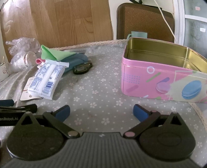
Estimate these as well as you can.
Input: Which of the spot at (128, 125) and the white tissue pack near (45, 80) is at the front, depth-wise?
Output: the spot at (128, 125)
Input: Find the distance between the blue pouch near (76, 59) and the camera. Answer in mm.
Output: around 282 mm
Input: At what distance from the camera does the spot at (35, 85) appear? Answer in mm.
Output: around 172 mm
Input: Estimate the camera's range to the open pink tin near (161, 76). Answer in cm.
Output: around 12.6 cm
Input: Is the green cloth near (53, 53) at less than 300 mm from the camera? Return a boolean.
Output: true
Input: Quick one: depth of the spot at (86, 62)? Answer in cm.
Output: around 29.5 cm
